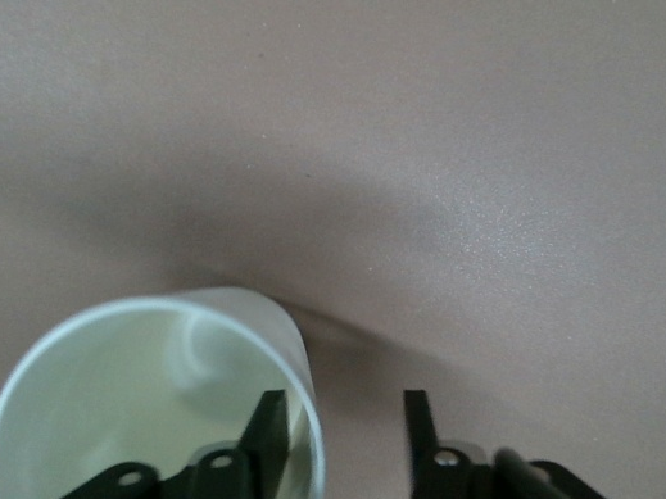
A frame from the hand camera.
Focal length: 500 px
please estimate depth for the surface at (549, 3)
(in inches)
7.1 inches

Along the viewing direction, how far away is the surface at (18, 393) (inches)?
5.1 inches

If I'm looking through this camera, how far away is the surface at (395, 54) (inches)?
7.2 inches

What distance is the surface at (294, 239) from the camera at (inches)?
7.4 inches

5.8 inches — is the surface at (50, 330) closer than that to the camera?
No

